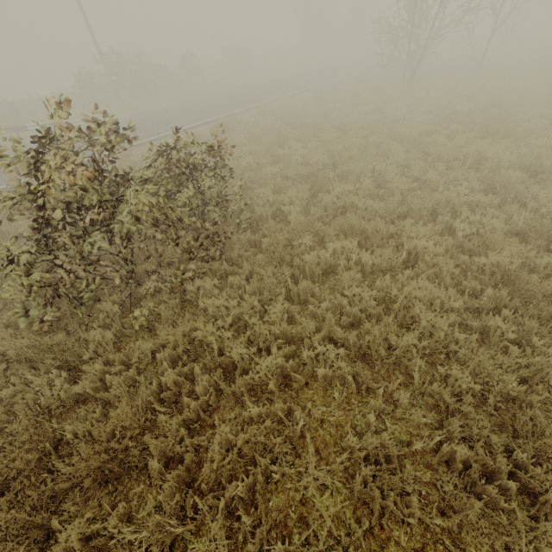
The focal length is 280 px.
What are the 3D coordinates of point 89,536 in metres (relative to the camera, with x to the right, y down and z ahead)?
(-1.75, 2.44, 2.58)

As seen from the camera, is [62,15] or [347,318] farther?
[62,15]

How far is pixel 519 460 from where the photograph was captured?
2650 millimetres

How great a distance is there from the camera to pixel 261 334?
3908 millimetres

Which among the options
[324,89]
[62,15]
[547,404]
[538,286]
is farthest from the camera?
[62,15]

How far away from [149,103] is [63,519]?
25.5 m

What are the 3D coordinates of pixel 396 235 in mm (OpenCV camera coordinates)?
(2583, -880, 5926)

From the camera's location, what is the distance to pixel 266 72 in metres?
27.9

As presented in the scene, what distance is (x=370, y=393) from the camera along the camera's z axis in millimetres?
3459

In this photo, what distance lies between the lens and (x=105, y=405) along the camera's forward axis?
368cm

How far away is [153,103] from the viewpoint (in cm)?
2167

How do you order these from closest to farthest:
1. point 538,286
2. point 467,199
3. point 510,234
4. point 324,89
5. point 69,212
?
1. point 538,286
2. point 69,212
3. point 510,234
4. point 467,199
5. point 324,89

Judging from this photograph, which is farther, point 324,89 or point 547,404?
point 324,89

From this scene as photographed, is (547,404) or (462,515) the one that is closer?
(462,515)

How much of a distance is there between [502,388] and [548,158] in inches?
281

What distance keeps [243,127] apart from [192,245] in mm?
11213

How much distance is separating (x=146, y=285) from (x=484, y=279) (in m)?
5.70

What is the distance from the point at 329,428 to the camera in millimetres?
3207

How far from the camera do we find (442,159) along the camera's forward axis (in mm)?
7727

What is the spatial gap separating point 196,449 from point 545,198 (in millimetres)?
7489
